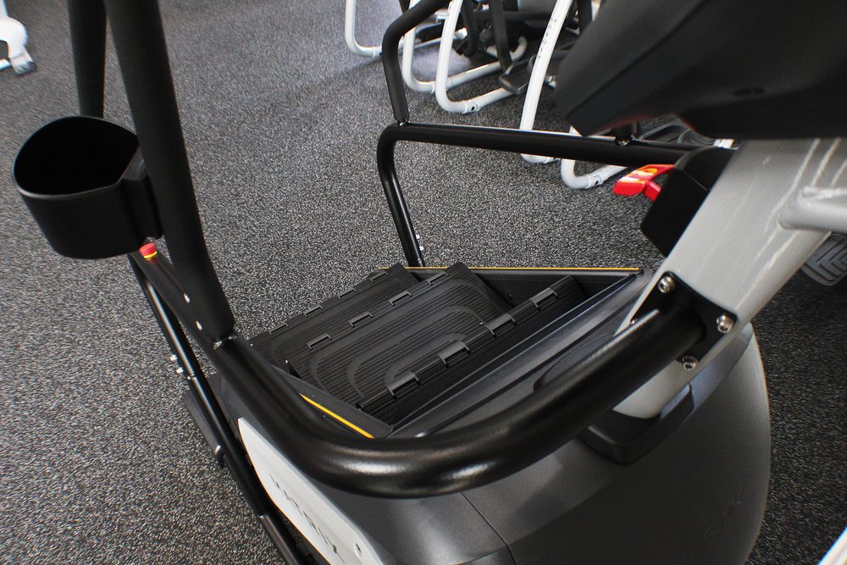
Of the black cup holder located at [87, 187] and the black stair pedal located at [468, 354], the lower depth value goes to the black cup holder.
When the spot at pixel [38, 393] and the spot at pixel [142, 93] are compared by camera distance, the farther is the spot at pixel [38, 393].
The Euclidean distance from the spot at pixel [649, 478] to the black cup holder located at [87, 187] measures 82.3 cm.
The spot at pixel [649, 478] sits 91.6 cm from the camera.
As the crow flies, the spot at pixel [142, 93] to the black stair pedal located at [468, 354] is 74.4 cm.
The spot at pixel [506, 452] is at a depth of 67.9 cm.
